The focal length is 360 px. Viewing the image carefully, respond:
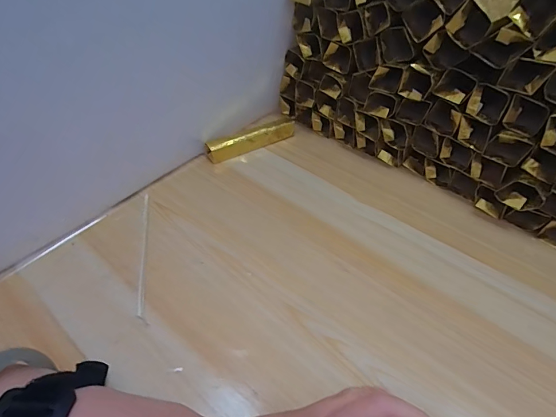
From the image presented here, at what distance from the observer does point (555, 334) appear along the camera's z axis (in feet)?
0.871

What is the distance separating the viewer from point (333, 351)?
25.4 cm

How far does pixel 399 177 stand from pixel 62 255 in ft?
1.117

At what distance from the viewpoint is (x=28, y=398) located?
179 mm

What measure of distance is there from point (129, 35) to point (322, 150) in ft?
0.815

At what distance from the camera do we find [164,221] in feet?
1.114

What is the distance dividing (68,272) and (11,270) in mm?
46

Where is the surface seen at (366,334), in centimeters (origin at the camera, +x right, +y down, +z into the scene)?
(6.5, 9.3, 26.4)

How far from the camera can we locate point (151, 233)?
32.9cm

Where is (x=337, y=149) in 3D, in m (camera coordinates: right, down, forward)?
(0.072, -0.072, 0.433)

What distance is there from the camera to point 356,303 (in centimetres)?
28.1

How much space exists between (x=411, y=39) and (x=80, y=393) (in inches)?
14.17

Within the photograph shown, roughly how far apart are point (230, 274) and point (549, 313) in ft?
0.835

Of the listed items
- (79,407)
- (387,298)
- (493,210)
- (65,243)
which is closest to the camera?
(79,407)

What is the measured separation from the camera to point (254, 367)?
0.801 ft

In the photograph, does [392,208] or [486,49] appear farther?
[392,208]

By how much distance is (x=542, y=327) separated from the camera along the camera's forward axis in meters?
0.269

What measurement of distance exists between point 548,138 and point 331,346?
237 millimetres

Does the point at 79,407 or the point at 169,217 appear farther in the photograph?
the point at 169,217

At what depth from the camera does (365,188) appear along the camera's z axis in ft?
1.267

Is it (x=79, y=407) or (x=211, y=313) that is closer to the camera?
(x=79, y=407)

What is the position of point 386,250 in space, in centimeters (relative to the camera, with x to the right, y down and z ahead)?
(9.6, 3.7, 31.6)

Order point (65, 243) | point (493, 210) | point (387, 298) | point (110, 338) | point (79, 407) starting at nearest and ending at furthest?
point (79, 407) < point (110, 338) < point (387, 298) < point (65, 243) < point (493, 210)
